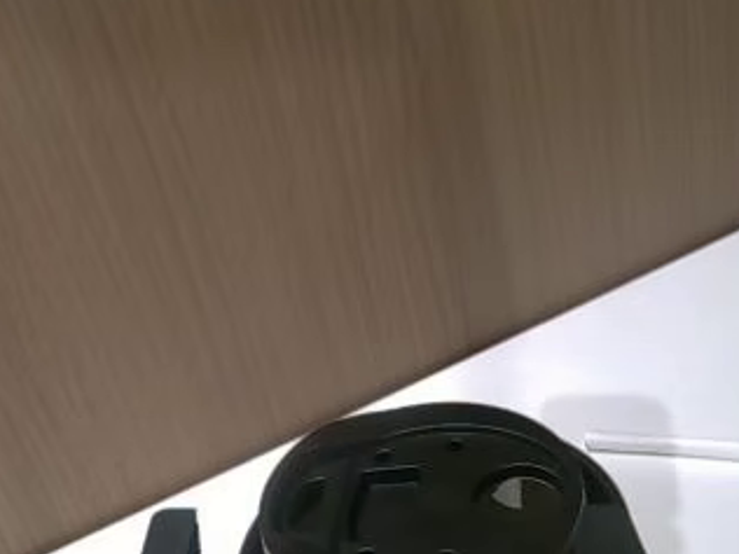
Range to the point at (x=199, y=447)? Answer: 0.399 metres
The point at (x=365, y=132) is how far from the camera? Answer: 0.390 metres
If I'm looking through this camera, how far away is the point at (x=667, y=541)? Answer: 0.317 metres
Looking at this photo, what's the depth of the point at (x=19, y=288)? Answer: 0.345 metres
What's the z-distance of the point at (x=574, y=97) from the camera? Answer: 0.431 metres
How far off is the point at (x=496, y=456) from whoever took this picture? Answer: 0.206 metres
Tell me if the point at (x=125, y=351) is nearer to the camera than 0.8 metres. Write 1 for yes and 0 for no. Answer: 1
